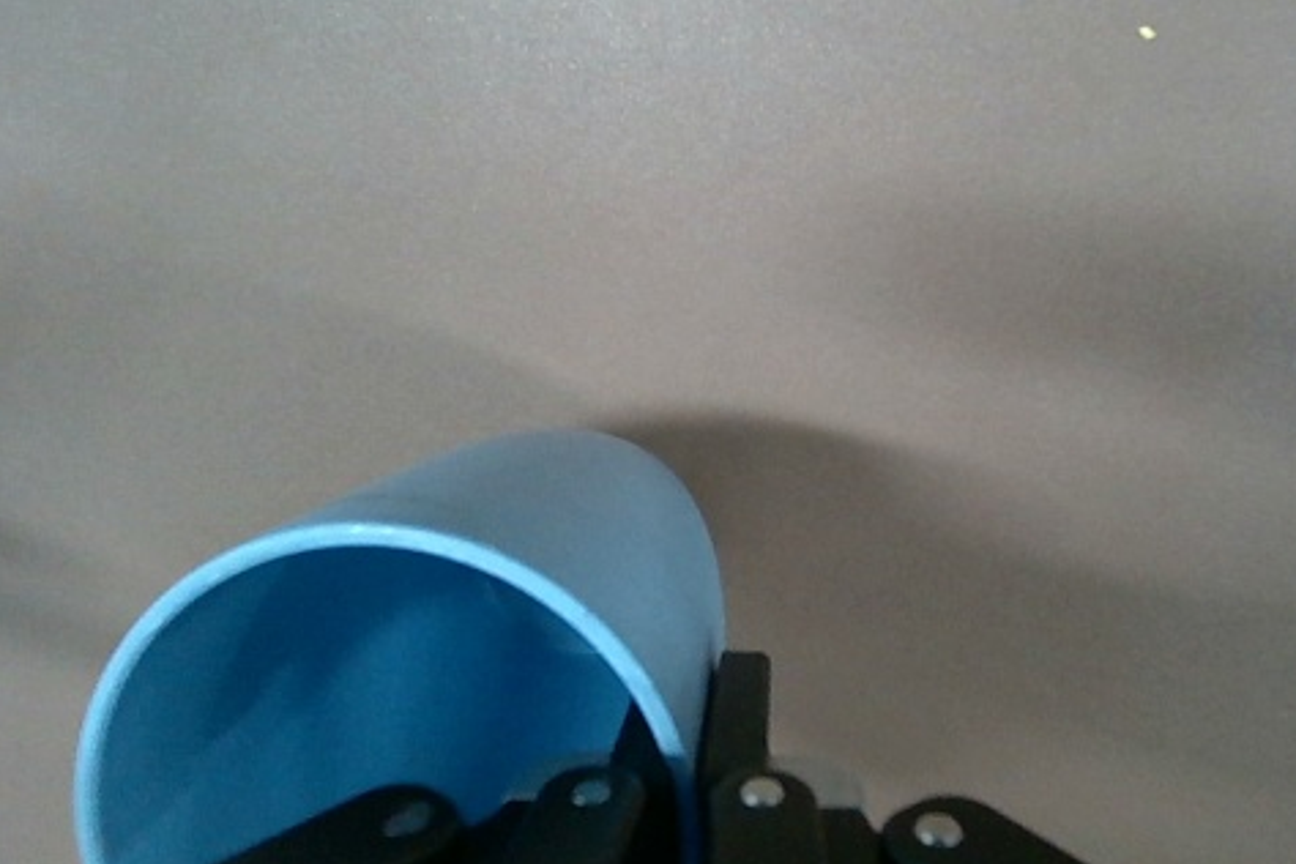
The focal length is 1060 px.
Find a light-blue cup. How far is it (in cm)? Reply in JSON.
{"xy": [411, 687], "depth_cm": 18.9}
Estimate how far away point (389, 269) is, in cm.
25.0
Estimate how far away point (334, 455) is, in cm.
26.3
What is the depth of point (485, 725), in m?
0.199
